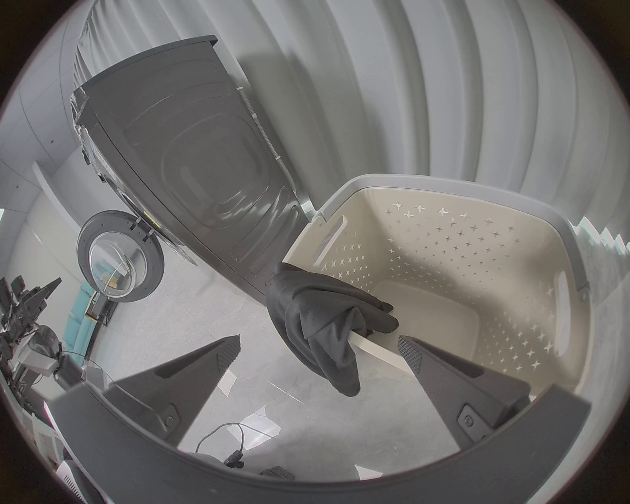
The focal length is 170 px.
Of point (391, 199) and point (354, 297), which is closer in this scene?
point (354, 297)

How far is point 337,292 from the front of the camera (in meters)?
0.207

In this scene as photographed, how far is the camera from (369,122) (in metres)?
0.504

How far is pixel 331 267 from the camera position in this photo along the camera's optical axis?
323mm

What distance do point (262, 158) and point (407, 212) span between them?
436 millimetres

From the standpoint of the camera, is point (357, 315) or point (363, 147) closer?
point (357, 315)

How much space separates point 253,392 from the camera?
1.416 ft

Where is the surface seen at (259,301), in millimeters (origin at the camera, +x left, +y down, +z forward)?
(187, 165, 535)

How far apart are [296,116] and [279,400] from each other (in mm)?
960

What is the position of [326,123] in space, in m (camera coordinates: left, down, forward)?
(-0.036, -0.436, 0.498)

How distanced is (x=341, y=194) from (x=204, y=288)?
0.956 metres

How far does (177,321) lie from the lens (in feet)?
2.598

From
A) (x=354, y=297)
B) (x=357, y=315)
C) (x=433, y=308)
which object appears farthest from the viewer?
(x=433, y=308)

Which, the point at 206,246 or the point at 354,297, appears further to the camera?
the point at 206,246

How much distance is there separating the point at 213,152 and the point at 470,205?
1.764ft

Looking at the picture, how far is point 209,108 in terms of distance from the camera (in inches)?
11.82

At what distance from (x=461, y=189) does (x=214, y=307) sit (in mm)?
979

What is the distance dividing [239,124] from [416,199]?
1.581ft

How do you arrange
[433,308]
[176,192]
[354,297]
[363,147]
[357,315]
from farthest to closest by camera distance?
[363,147], [433,308], [176,192], [354,297], [357,315]

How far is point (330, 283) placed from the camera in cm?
21.6

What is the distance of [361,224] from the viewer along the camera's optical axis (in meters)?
0.347

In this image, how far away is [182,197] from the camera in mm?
303

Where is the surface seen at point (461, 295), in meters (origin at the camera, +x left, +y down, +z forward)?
(-0.368, 0.111, 0.340)
